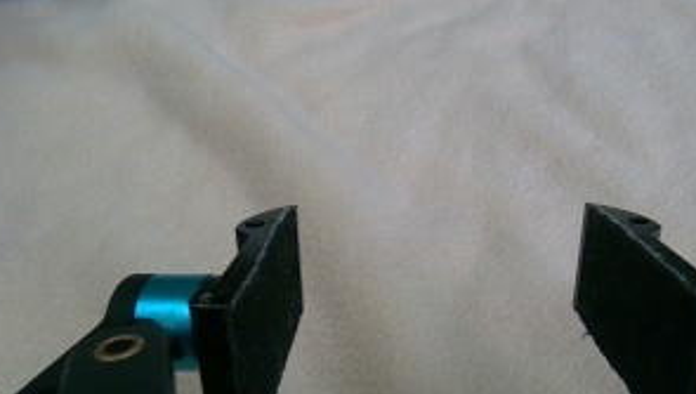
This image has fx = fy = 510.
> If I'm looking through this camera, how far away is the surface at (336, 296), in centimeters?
Roughly 15.4cm.
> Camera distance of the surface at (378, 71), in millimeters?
Roughly 227mm.
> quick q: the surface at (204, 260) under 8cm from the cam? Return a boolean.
False
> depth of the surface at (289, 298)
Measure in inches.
Roughly 3.7in.
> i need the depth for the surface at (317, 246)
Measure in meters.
Roughly 0.168m.
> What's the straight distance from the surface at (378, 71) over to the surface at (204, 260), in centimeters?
Roughly 11.2cm.
